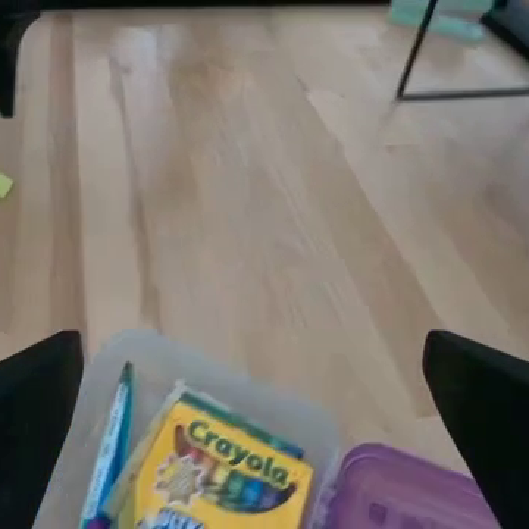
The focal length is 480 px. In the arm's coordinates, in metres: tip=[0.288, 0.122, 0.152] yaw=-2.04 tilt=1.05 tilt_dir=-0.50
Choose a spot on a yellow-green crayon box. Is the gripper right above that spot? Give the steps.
Yellow-green crayon box: pixel (204, 470)
Spot straight below the gripper: (218, 491)
Error right in the image: about -0.006 m
Error up in the image: about 0.008 m
Image right, in the arm's axes = (cos(yaw), sin(yaw)) = (cos(-2.04), sin(-2.04)) = (-0.452, -0.892)
Image up, in the arm's axes = (-sin(yaw), cos(yaw)) = (0.892, -0.452)
Move = error right * image right + error up * image up = -0.006 * (-0.452, -0.892) + 0.008 * (0.892, -0.452) = (0.010, 0.002) m
Target = tip + move = (0.288, 0.122) + (0.010, 0.002) = (0.298, 0.124) m
Distance to move = sqrt(0.010^2 + 0.002^2) = 0.010 m
Lined up (within 0.02 m)? 0.010 < 0.02, so yes
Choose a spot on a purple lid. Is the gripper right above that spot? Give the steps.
Purple lid: pixel (410, 492)
Spot straight below the gripper: (218, 491)
Error right in the image: about 0.097 m
Error up in the image: about 0.006 m
Image right, in the arm's axes = (cos(yaw), sin(yaw)) = (cos(-2.04), sin(-2.04)) = (-0.452, -0.892)
Image up, in the arm's axes = (-sin(yaw), cos(yaw)) = (0.892, -0.452)
Move = error right * image right + error up * image up = 0.097 * (-0.452, -0.892) + 0.006 * (0.892, -0.452) = (-0.038, -0.089) m
Target = tip + move = (0.288, 0.122) + (-0.038, -0.089) = (0.250, 0.033) m
Distance to move = sqrt((-0.038)^2 + (-0.089)^2) = 0.097 m
Lined up (within 0.02 m)? 0.097 >= 0.02, so no
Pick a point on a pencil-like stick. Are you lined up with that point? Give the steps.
Pencil-like stick: pixel (109, 443)
Spot straight below the gripper: (218, 491)
Error right in the image: about -0.053 m
Error up in the image: about 0.030 m
Image right, in the arm's axes = (cos(yaw), sin(yaw)) = (cos(-2.04), sin(-2.04)) = (-0.452, -0.892)
Image up, in the arm's axes = (-sin(yaw), cos(yaw)) = (0.892, -0.452)
Move = error right * image right + error up * image up = -0.053 * (-0.452, -0.892) + 0.030 * (0.892, -0.452) = (0.051, 0.034) m
Target = tip + move = (0.288, 0.122) + (0.051, 0.034) = (0.339, 0.156) m
Distance to move = sqrt(0.051^2 + 0.034^2) = 0.061 m
Lined up (within 0.02 m)? 0.061 >= 0.02, so no
